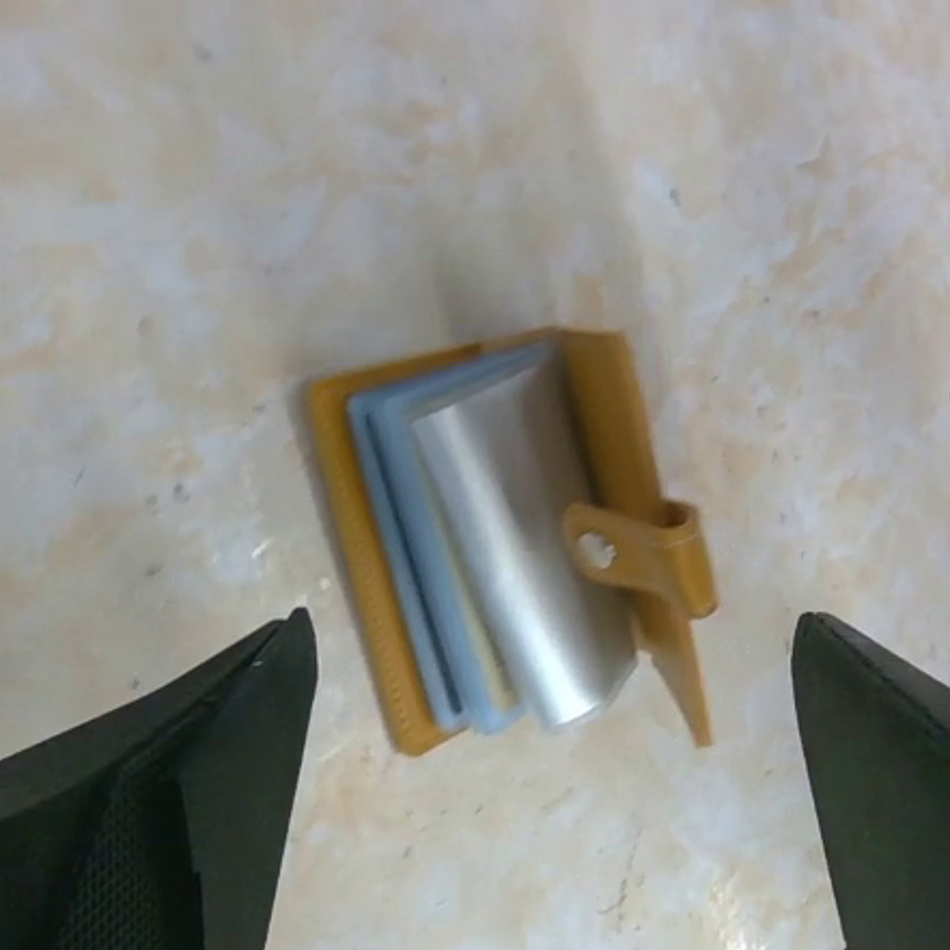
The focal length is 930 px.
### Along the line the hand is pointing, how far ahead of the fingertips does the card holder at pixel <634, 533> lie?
2.4 inches

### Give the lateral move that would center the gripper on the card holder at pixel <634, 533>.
right 0.8 inches

